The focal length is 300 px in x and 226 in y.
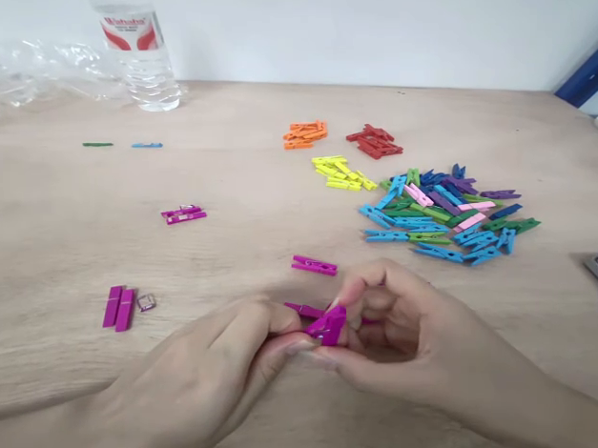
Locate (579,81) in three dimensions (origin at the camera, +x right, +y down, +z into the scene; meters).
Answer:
(0.456, -0.308, 0.493)

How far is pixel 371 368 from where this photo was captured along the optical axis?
15.9cm

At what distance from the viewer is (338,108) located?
0.420m

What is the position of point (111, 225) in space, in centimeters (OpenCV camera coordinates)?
(-17.0, 0.1, 26.7)

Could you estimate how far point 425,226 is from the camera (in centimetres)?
28.6

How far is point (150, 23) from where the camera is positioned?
27.9 centimetres

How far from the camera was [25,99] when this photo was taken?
0.349 meters

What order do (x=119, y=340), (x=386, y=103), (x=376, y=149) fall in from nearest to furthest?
(x=119, y=340), (x=376, y=149), (x=386, y=103)

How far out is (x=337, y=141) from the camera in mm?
369

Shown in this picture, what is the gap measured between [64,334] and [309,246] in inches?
7.59

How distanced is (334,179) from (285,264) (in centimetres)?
13.3

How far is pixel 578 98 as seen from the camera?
523mm

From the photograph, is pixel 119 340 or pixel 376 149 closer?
pixel 119 340

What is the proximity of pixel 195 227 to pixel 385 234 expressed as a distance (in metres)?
0.168

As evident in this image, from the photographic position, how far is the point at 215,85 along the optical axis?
45.4 centimetres

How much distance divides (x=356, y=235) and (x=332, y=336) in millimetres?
129

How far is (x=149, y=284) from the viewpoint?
23.7cm

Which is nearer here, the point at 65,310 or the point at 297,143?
the point at 65,310

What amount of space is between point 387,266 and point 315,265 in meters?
0.081

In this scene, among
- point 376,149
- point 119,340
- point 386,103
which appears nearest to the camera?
point 119,340

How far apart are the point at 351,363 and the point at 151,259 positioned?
0.176 metres

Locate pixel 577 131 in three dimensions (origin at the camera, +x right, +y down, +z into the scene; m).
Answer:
(0.391, -0.176, 0.440)
